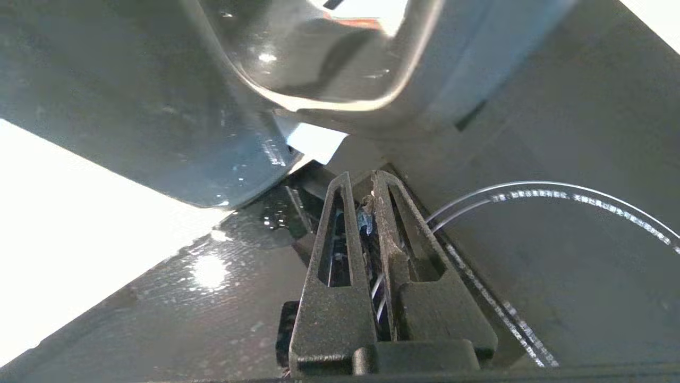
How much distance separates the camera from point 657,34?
18.2 cm
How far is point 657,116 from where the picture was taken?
17.3 cm
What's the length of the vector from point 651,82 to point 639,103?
1.4 cm
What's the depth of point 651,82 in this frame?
17.7 cm
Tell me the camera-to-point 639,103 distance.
17.5 cm
